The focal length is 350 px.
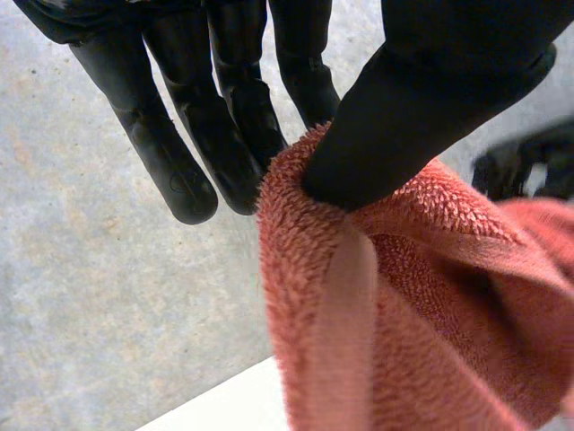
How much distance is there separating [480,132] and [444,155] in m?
0.16

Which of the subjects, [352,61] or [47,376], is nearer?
[47,376]

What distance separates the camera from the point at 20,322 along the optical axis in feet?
2.16

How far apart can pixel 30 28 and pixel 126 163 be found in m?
0.31

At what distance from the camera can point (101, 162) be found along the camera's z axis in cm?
71.7

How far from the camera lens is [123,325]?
2.337 feet

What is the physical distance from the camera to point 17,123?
67.1 centimetres

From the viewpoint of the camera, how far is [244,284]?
795mm

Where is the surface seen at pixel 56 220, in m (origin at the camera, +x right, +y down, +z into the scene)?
(-0.455, 0.004, 0.686)

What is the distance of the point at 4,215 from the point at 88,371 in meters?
0.34

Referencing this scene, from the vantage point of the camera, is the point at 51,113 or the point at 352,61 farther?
the point at 352,61

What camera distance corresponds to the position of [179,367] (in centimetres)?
74.1

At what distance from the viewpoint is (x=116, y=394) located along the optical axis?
70.0cm

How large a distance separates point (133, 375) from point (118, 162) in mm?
437

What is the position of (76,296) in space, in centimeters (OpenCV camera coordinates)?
(-41.7, 15.4, 68.9)

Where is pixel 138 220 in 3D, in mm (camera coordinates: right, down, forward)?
(-312, 4, 733)

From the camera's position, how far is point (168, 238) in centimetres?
75.0

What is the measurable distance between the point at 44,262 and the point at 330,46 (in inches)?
32.26

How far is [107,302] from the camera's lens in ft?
2.31

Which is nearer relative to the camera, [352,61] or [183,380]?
[183,380]

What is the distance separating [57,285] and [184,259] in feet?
0.80
